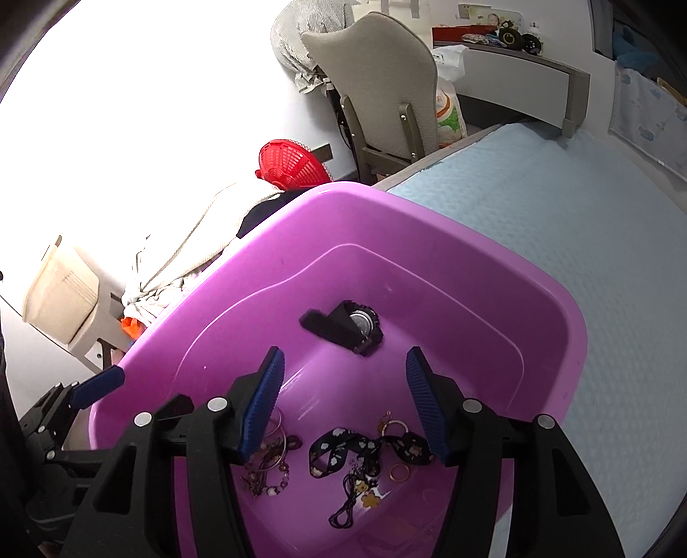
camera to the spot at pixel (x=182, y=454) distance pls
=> Roughly 6.4 cm
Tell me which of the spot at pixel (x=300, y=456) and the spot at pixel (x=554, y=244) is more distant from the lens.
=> The spot at pixel (x=554, y=244)
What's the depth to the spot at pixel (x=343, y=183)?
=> Roughly 21.7 cm
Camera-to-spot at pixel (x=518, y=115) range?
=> Roughly 55.7 cm
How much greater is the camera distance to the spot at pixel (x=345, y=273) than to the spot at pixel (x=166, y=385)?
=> Roughly 8.8 cm
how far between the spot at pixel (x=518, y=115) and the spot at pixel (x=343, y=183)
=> Roughly 79.7 cm
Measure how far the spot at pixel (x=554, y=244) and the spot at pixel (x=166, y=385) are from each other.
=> Roughly 56.8 cm
